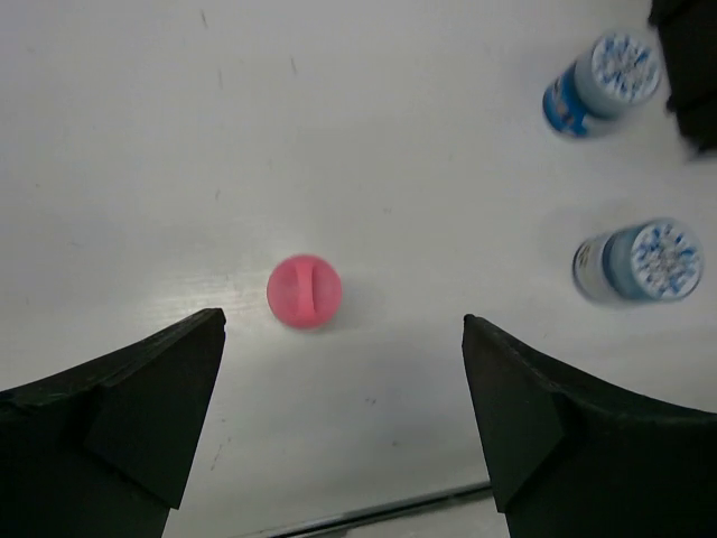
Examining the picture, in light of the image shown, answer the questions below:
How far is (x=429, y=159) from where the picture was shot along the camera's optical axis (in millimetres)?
389

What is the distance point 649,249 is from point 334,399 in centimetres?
26.9

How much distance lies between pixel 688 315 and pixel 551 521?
422mm

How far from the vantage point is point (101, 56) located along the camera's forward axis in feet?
1.189

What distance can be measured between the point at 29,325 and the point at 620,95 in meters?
0.491

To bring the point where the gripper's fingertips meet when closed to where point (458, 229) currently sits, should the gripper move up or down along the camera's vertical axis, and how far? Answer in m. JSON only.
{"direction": "up", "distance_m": 0.055}

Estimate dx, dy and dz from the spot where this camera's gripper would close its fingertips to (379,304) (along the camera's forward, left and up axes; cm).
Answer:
(22.0, -2.3, -0.9)

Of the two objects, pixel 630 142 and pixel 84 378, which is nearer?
pixel 84 378

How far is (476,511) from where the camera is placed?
35.7 centimetres

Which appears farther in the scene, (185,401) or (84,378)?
(185,401)

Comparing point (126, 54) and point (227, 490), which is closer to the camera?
point (227, 490)

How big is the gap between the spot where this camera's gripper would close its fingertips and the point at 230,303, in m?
0.226

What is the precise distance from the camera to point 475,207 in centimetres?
38.9

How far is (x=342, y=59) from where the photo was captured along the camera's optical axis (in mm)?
389

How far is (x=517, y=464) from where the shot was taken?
3.82 inches

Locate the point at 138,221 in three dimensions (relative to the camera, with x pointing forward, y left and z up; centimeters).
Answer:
(35.2, 17.7, 4.2)

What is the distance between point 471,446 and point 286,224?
24.1cm

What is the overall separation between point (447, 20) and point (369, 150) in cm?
15.0

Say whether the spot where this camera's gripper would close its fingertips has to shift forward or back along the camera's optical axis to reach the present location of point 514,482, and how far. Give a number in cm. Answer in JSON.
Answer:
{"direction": "back", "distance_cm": 5.1}

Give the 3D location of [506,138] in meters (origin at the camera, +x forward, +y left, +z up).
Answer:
(0.401, -0.136, 0.123)

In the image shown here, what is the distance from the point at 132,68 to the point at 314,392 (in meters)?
0.308

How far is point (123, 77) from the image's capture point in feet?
1.190

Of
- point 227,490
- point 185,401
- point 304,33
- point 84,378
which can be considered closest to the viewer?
point 84,378

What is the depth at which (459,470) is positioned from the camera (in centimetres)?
36.3

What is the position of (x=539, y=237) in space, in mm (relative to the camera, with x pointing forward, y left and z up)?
(394, -163, 32)

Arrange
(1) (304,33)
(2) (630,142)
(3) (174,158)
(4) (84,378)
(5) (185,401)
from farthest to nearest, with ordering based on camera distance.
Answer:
(2) (630,142)
(1) (304,33)
(3) (174,158)
(5) (185,401)
(4) (84,378)

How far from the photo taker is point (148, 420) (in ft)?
0.323
